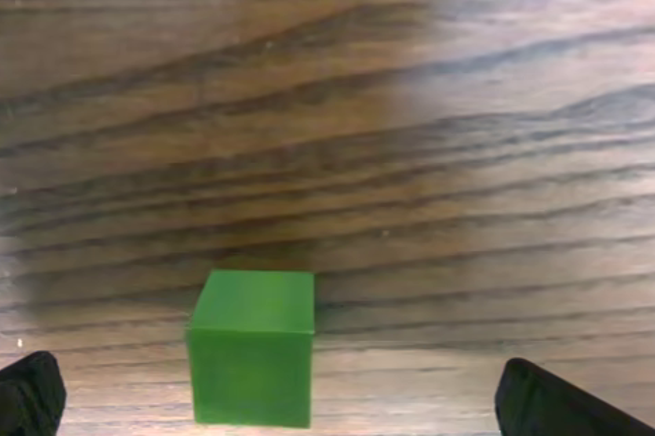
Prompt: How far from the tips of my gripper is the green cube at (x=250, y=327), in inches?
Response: 0.7 in

